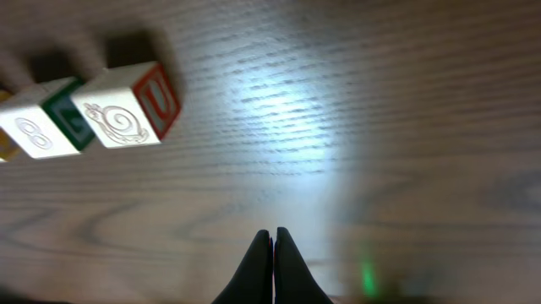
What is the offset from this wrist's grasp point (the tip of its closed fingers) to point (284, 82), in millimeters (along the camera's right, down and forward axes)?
(8, -68, 39)

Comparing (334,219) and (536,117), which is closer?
(536,117)

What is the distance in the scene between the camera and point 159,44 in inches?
5.03

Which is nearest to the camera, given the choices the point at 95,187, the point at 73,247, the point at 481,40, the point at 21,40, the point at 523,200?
the point at 481,40

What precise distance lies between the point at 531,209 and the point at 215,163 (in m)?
0.203

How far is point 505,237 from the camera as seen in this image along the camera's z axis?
193mm

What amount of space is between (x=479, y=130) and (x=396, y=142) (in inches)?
1.57

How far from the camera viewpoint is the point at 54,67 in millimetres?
141

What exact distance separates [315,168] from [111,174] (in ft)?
0.465

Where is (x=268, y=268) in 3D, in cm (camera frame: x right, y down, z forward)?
(0.0, 3.1, 7.3)

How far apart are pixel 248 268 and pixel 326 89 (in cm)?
9.6

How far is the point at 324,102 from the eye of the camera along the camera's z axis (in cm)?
13.9

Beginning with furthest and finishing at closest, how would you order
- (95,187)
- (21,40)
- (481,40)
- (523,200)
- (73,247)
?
(73,247)
(95,187)
(523,200)
(21,40)
(481,40)

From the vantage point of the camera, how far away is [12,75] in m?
0.147

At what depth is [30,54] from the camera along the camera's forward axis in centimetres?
13.8

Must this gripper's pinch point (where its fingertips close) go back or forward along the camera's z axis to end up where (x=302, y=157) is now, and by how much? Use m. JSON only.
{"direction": "forward", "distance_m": 0.069}

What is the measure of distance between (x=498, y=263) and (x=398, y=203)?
4.51 inches

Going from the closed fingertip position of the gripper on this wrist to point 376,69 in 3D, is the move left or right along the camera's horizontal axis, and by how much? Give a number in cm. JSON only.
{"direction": "right", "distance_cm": 5.0}

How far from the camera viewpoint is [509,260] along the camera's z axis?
210mm

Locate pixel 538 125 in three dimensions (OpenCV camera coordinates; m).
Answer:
(0.134, -0.013, 0.135)

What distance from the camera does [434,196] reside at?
0.174m

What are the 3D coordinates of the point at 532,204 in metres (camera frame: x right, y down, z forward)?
(0.165, 0.034, 0.170)

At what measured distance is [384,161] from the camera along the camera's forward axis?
160 millimetres

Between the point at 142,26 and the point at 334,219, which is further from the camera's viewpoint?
the point at 334,219

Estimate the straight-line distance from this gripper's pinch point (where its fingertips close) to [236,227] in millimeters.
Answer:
129

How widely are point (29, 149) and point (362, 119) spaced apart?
0.563 ft

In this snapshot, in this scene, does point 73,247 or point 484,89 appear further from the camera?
point 73,247
